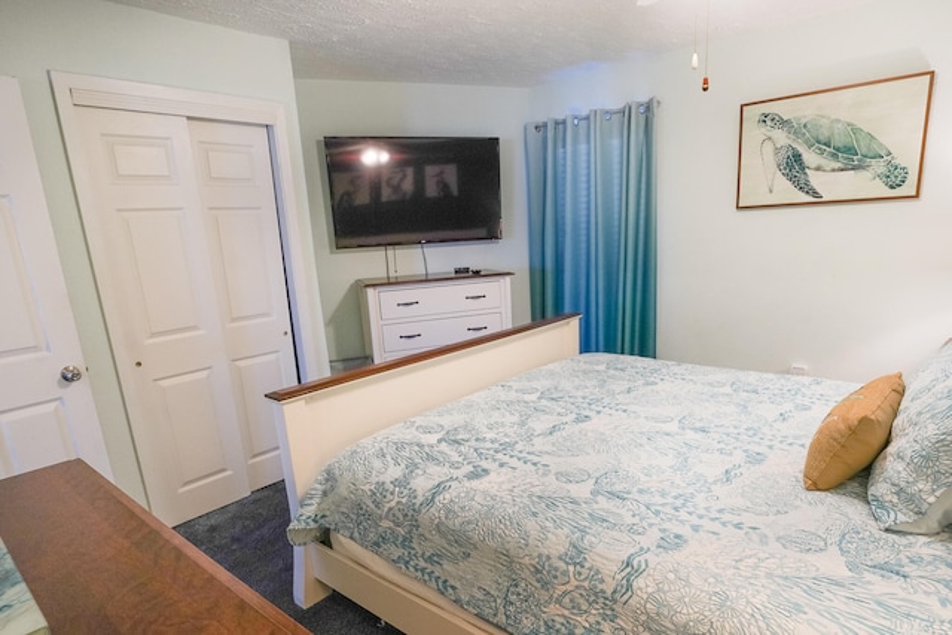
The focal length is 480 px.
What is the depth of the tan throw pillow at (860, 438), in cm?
122.9
